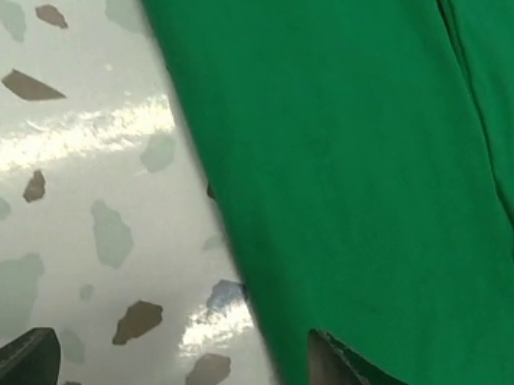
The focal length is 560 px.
> Under 7 cm from my fingertips to the green cloth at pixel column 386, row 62?
A) Yes B) No
B)
